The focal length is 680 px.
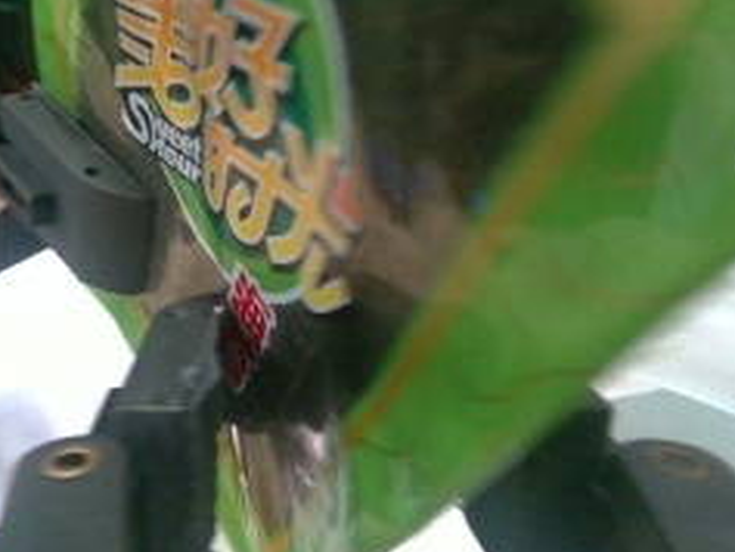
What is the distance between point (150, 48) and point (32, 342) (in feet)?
1.09

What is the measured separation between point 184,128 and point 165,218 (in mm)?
19

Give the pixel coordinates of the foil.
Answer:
(488, 252)

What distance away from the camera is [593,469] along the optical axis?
7.8cm

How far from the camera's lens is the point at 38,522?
0.06 m

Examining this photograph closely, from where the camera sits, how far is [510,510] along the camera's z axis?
0.260 feet

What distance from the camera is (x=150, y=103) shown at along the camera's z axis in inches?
4.12

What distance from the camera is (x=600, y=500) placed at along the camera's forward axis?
0.251ft

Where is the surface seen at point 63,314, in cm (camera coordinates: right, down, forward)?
(-18.5, 2.3, 39.0)

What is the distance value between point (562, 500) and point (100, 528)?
5.0cm

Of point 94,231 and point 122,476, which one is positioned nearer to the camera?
point 122,476

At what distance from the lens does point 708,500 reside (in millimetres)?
67

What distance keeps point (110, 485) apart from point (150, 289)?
0.07 m

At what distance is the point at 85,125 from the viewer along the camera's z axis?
0.392 ft

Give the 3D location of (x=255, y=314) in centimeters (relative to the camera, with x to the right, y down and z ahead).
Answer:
(-1.5, 0.5, 8.6)

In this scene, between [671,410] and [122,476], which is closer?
[122,476]

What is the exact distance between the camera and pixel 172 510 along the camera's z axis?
7.3 centimetres
